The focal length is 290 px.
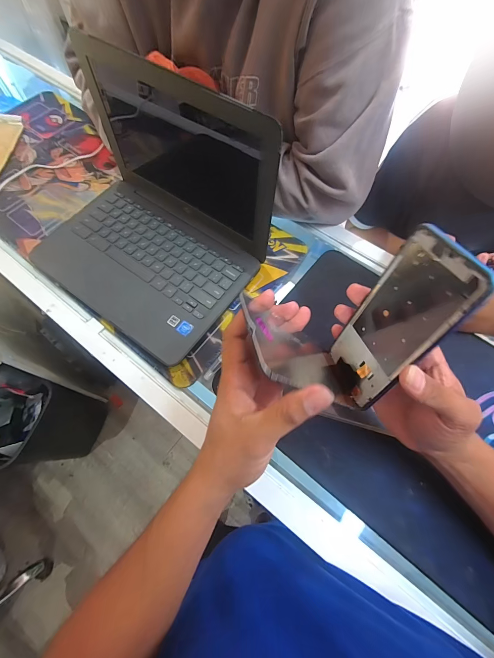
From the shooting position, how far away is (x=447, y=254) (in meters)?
0.203

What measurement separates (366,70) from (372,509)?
50.4 cm

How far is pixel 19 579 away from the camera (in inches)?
41.65

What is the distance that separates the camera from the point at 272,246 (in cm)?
47.0

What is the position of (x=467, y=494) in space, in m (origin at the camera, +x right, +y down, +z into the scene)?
(0.216, 0.163, 0.284)

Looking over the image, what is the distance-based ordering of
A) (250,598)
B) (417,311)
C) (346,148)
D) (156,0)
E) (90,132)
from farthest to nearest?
1. (90,132)
2. (156,0)
3. (346,148)
4. (417,311)
5. (250,598)

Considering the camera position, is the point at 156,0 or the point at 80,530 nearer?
the point at 156,0

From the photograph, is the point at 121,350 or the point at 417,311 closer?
the point at 417,311

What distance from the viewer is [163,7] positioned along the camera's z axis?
1.419 ft

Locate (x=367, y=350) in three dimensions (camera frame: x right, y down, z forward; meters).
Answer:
(0.114, 0.020, 0.273)

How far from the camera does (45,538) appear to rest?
118.7 centimetres

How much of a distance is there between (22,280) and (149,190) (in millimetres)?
244

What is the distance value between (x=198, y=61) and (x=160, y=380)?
1.632ft

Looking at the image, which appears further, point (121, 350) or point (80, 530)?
point (80, 530)

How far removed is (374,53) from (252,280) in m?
0.298

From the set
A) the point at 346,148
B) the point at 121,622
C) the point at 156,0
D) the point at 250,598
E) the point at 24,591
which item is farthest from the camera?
the point at 24,591

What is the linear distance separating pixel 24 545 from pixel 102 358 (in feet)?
4.419

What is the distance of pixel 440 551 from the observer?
309 mm

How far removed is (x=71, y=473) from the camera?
125.2cm

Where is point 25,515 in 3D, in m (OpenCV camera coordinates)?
(-0.918, 0.772, 1.200)

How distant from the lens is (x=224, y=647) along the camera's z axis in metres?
0.221

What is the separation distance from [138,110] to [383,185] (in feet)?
1.812

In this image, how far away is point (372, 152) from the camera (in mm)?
396
